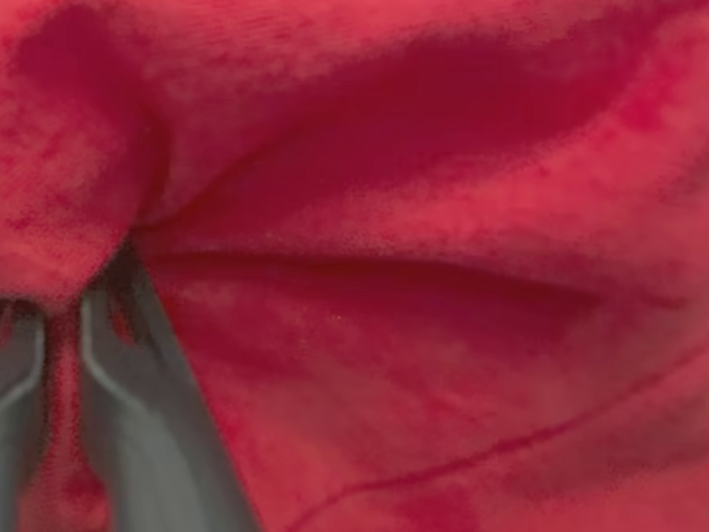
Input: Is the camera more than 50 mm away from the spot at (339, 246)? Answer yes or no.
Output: Yes
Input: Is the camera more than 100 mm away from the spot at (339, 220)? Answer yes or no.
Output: No
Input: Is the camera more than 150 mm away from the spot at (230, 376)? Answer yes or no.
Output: No
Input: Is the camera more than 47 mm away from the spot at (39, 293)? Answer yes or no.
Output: Yes
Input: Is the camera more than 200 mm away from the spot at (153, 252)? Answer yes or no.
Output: No
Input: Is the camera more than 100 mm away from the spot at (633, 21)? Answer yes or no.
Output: No
